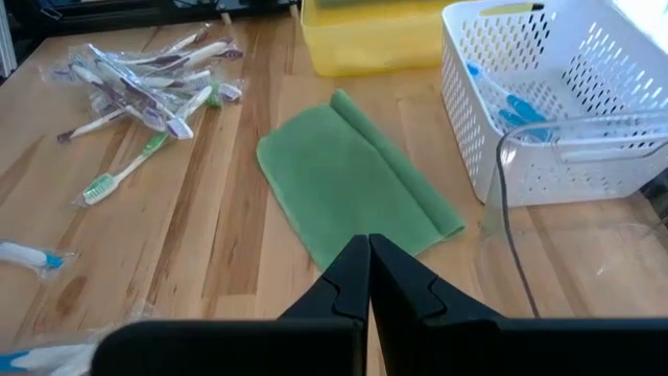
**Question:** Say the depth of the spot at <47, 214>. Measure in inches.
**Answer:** 12.5 inches

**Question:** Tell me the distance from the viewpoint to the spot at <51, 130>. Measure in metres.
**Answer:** 0.395 metres

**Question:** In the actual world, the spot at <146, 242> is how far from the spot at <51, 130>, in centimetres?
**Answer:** 23.4 centimetres

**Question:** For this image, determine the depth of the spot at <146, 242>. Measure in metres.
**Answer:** 0.290 metres

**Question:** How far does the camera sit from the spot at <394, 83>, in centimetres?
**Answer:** 39.3 centimetres

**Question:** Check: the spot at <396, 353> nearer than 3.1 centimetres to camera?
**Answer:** no

